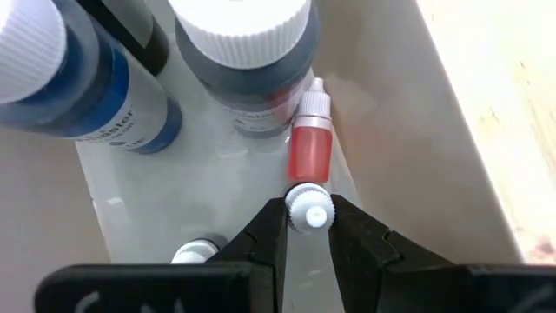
Check: the larger dark bottle at (252,60) nearer than 4 inches to camera?
yes

I wonder if the small food coloring bottle at (308,213) is further away from the camera than point (205,248).
no

Does point (300,141) or point (536,47) sit farther from the camera?
point (536,47)

Checking: how far is the small food coloring bottle at (308,213) from the larger dark bottle at (252,60)?
1.8 inches

